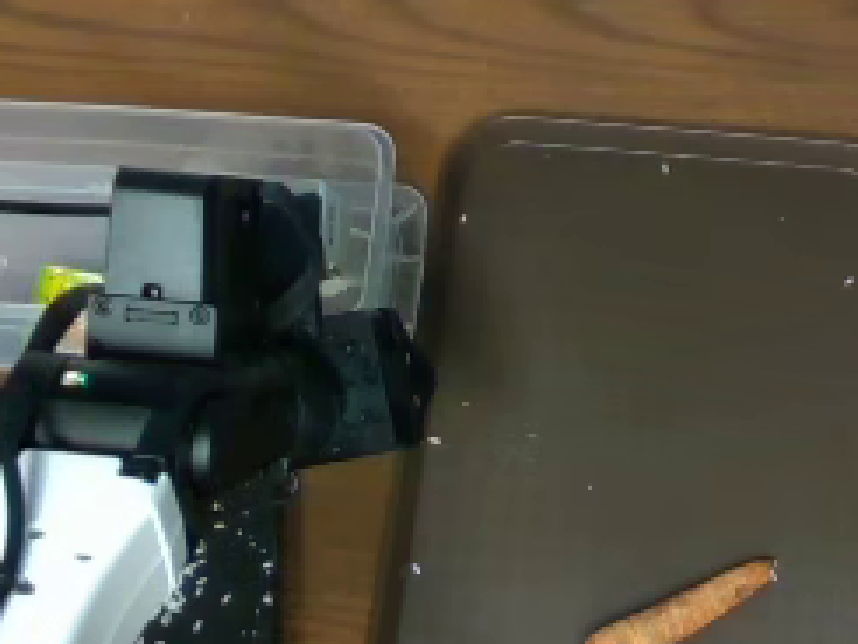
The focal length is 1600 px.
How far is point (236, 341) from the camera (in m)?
0.69
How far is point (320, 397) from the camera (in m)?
0.71
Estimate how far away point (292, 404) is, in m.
0.69
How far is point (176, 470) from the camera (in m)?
0.56
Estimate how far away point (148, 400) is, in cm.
56.2
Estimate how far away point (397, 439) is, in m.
0.72
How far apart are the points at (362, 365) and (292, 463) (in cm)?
6.0
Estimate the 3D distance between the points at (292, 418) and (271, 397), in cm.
1.8
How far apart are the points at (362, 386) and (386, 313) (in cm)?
4.2
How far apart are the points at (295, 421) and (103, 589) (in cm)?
18.9
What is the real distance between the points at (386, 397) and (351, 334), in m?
0.03
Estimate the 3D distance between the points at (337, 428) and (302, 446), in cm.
2.2
